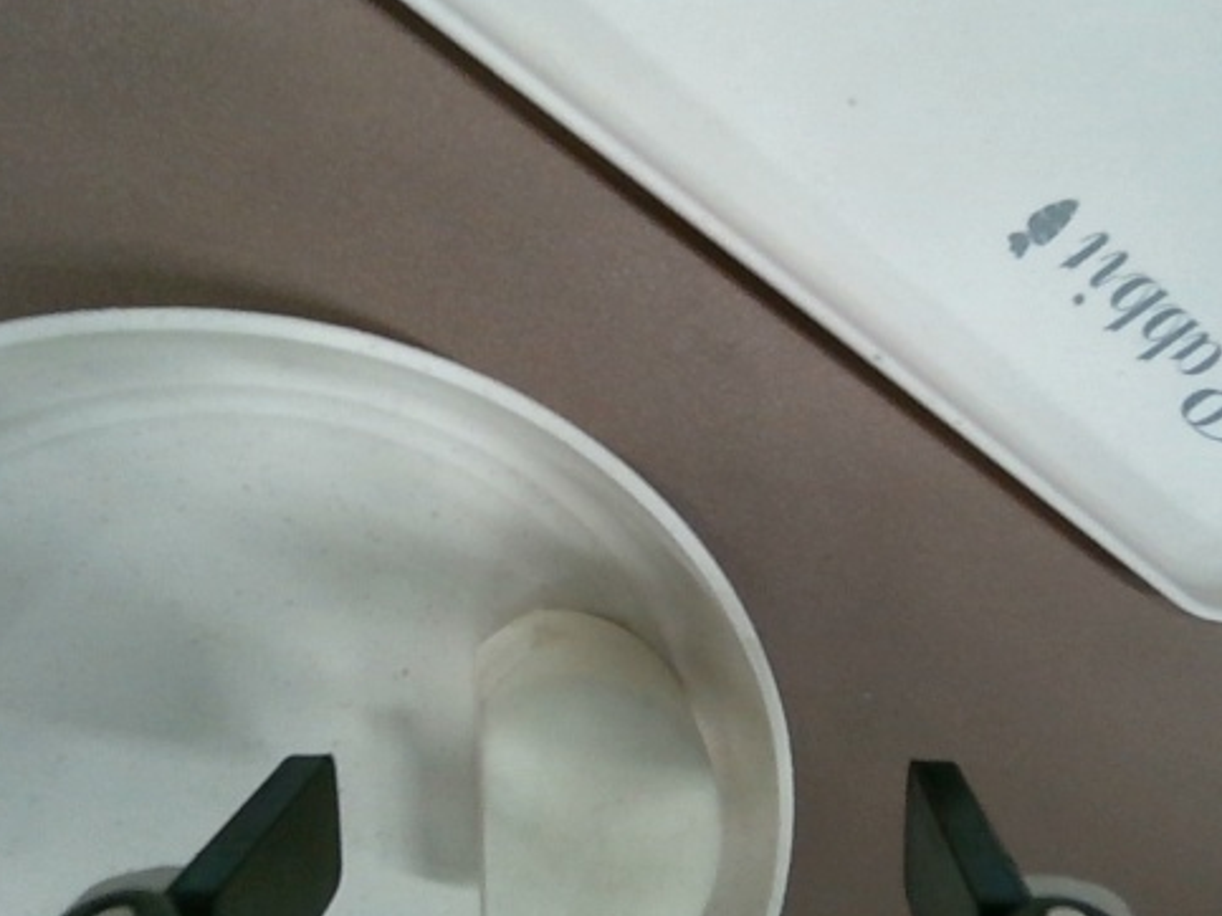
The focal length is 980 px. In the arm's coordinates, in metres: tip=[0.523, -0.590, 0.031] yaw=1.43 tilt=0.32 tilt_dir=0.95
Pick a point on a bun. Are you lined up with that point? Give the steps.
Bun: pixel (588, 836)
Spot straight below the gripper: (621, 819)
Error right in the image ≈ -0.007 m
Error up in the image ≈ 0.003 m
Image right, in the arm's axes = (cos(yaw), sin(yaw)) = (cos(1.43), sin(1.43)) = (0.140, 0.990)
Image up, in the arm's axes = (-sin(yaw), cos(yaw)) = (-0.990, 0.140)
Move = error right × image right + error up × image up = -0.007 × (0.140, 0.990) + 0.003 × (-0.990, 0.140) = (-0.004, -0.007) m
Target = tip + move = (0.523, -0.590) + (-0.004, -0.007) = (0.519, -0.597) m
Length of the move = √((-0.004)² + (-0.007)²) = 0.008 m
Lined up (within 0.02 m)? 0.008 < 0.02, so yes
